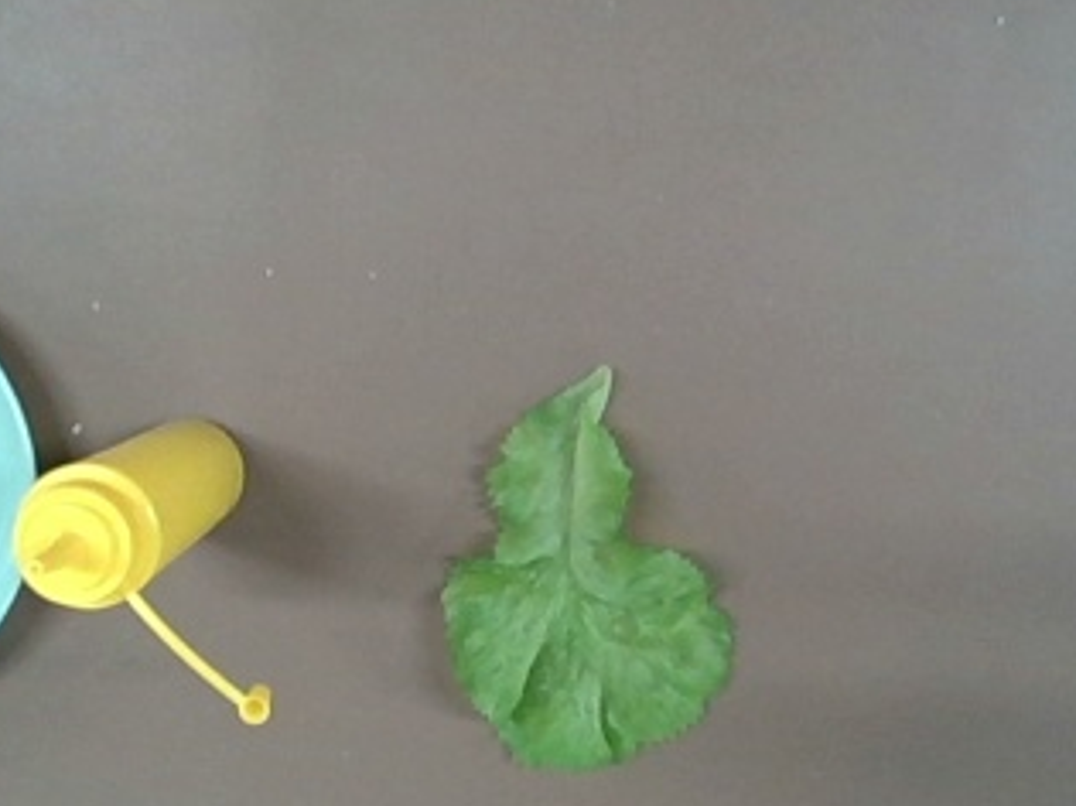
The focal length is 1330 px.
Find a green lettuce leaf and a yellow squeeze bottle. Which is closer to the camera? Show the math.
Green lettuce leaf: at (592, 636), depth ≈ 55.8 cm
Yellow squeeze bottle: at (114, 513), depth ≈ 41.2 cm
Comparison: 41.2 < 55.8
Answer: yellow squeeze bottle
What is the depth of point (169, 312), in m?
0.553
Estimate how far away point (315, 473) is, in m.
0.561
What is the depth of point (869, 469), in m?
0.557
